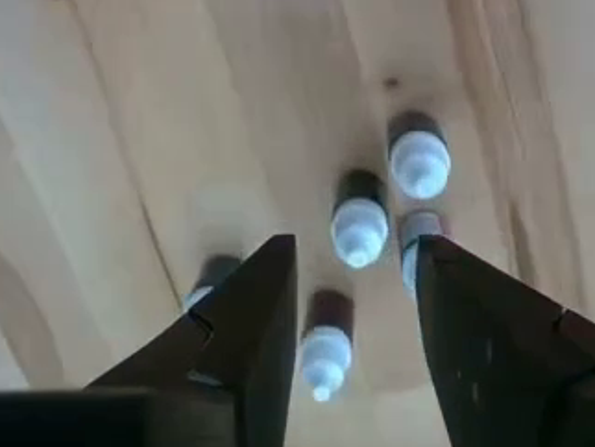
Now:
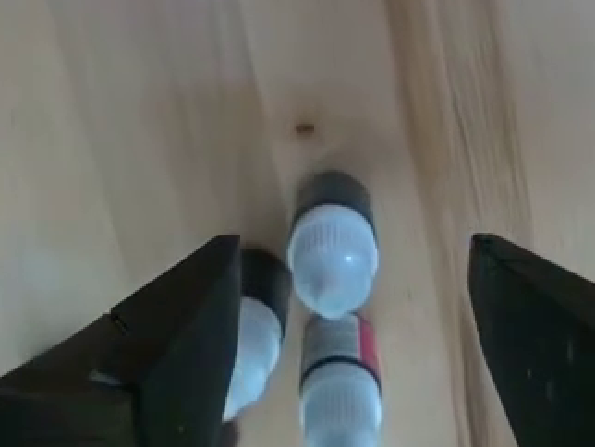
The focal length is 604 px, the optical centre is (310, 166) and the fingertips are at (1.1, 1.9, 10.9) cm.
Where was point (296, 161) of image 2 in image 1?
[387, 105]
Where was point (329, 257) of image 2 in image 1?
[418, 163]
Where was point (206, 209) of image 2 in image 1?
[325, 144]
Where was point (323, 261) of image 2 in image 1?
[416, 163]
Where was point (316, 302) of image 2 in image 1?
[415, 189]
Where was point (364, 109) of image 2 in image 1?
[433, 67]
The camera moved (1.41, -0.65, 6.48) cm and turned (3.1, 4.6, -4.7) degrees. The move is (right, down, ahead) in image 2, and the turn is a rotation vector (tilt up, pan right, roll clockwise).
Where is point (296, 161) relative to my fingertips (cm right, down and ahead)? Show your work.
Match in image 1: (387, 105)
Lens distortion: small
Without the rotation = (387, 105) rotated by (-3.1, -4.6, 4.7) degrees = (341, 143)
Shift in x = 341 − 296 = 45 px
Pixels from centre = 341 − 310 = 31 px
Depth = (focal length × move right − pixels from centre × move ahead) / shift = (604 × 1.41 − 31 × 6.48) / 45 = (851.64 − 200.88) / 45 = 650.76 / 45 = 14.5 cm
Right of the camera = (x − centre x) × depth / focal length = (296 − 310) × 14.5 / 604 = -0.3 cm
Down from the camera = (y − centre y) × depth / focal length = (161 − 166) × 14.5 / 604 = -0.1 cm
Offset = (right, down, depth) − fingertips = (-0.3, -0.1, 14.5) − (1.1, 1.9, 10.9) = (-1.4, -2.0, 3.6) cm
Would the fingertips close on that exact spot? no
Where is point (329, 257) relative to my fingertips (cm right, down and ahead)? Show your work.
Match in image 1: (418, 163)
Lens distortion: small
Without the rotation = (418, 163) rotated by (-3.1, -4.6, 4.7) degrees = (367, 202)
Shift in y = 202 − 257 = -55 px
Pixels from centre = 202 − 166 = 36 px
Depth = (focal length × move down − pixels from centre × move ahead) / shift = (604 × (-0.65) − 36 × 6.48) / (-55) = (-392.6 − 233.28) / (-55) = -625.88 / (-55) = 11.4 cm
Right of the camera = (x − centre x) × depth / focal length = (329 − 310) × 11.4 / 604 = 0.4 cm
Down from the camera = (y − centre y) × depth / focal length = (257 − 166) × 11.4 / 604 = 1.7 cm
Offset = (right, down, depth) − fingertips = (0.4, 1.7, 11.4) − (1.1, 1.9, 10.9) = (-0.7, -0.2, 0.5) cm
Would the fingertips close on that exact spot? yes
